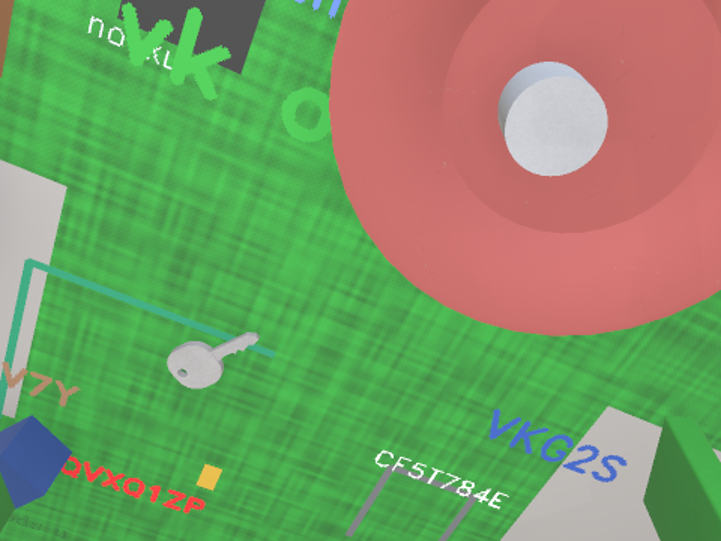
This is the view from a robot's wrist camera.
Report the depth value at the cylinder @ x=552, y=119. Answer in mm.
Approx. 181 millimeters
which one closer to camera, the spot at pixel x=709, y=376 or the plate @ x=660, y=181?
The plate @ x=660, y=181
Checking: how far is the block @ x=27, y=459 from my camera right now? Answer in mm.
Approx. 272 millimeters
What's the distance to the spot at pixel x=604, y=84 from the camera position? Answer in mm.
Approx. 194 millimeters
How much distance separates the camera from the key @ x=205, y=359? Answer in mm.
Approx. 258 millimeters
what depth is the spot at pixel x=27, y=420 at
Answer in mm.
Approx. 281 millimeters
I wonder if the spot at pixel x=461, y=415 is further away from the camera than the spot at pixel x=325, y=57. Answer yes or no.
Yes
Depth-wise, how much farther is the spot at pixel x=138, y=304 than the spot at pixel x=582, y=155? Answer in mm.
Approx. 67 millimeters
